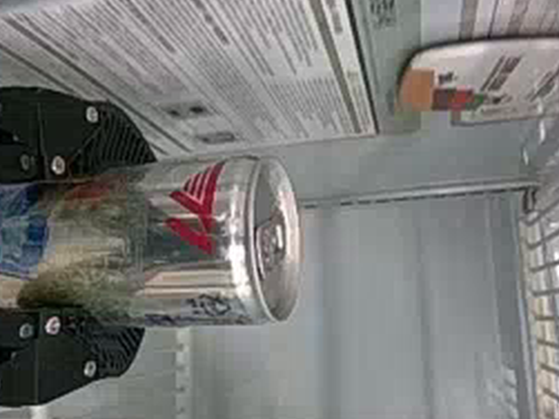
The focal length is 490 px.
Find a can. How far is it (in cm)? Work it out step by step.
Position in the image: (157, 244)
Edge pixels: (97, 176), (102, 319)
Span in the image = sqrt((102 - 97)^2 + (319 - 176)^2) = 143 px
Real span ≈ 4.0 cm
Depth = focal length * real span / span in the image = 490 * 4.0 / 143 = 13.7 cm
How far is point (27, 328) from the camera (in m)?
0.12
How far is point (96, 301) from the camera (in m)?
0.13
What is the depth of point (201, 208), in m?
0.13
